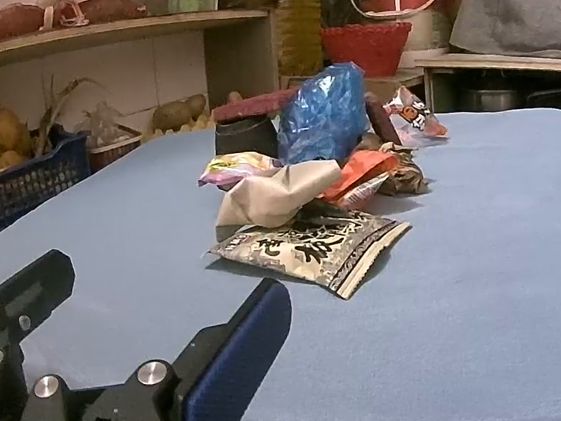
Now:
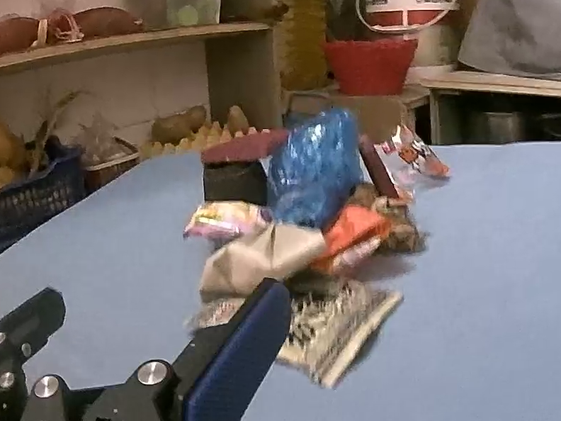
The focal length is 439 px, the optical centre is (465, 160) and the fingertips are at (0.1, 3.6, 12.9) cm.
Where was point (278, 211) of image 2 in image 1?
[289, 158]
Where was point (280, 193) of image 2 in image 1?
[291, 142]
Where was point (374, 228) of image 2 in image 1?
[383, 164]
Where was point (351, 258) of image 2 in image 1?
[361, 191]
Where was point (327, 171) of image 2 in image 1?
[336, 119]
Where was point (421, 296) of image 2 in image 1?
[428, 225]
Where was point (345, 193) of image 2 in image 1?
[352, 142]
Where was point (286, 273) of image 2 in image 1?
[302, 198]
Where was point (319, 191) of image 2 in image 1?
[329, 139]
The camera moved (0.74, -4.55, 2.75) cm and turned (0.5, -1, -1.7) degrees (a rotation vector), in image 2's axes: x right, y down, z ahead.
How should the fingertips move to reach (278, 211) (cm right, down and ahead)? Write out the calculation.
In image 1: (289, 158)
Lens distortion: too large to triangulate
Depth ≈ 34.2 cm
Right of the camera ≈ -15.7 cm
Down from the camera ≈ 4.3 cm
Offset = (right, down, depth) - fingertips = (-15.7, 4.3, 34.2) - (0.1, 3.6, 12.9) = (-15.8, 0.7, 21.3) cm
Would closing now pinch that exact spot? no
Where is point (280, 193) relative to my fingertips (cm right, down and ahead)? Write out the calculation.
In image 1: (291, 142)
Lens distortion: too large to triangulate
Depth ≈ 34.7 cm
Right of the camera ≈ -15.6 cm
Down from the camera ≈ 2.8 cm
Offset = (right, down, depth) - fingertips = (-15.6, 2.8, 34.7) - (0.1, 3.6, 12.9) = (-15.7, -0.8, 21.8) cm
Would closing now pinch that exact spot? no
